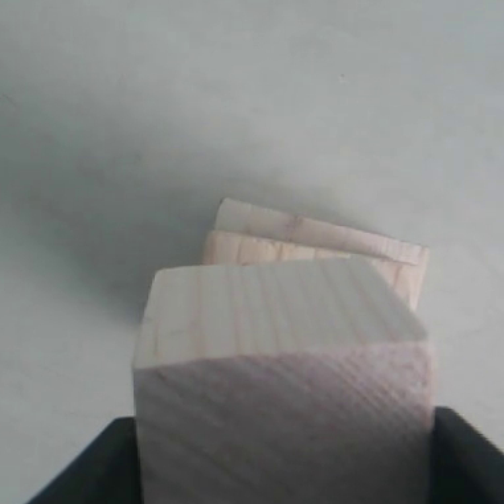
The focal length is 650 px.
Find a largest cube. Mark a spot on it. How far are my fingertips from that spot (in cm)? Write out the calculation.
Where the fingertips would meet: pixel (280, 464), depth ~ 12.0 cm
Largest cube: pixel (283, 373), depth ~ 10.3 cm
Forward = object depth - fingertip depth = 10.3 - 12.0 = -1.7 cm
Right of the fingertips ~ 0.0 cm
Down from the fingertips ~ -1.9 cm
Straight-line distance = sqrt(forward**2 + right**2 + down**2) = sqrt((-1.7)**2 + 0.0**2 + (-1.9)**2) = 2.5 cm
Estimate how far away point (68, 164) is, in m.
0.329
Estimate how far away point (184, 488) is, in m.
0.107
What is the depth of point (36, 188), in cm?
33.1
